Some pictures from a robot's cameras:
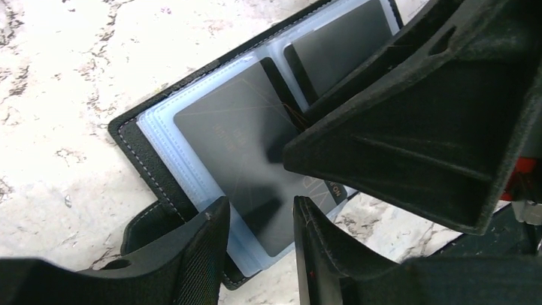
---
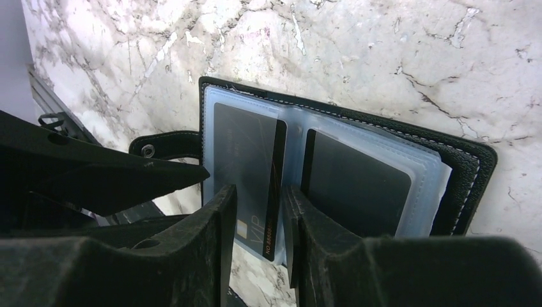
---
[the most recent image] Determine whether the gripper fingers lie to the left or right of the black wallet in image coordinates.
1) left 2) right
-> 1) left
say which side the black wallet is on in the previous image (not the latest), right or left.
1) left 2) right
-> 1) left
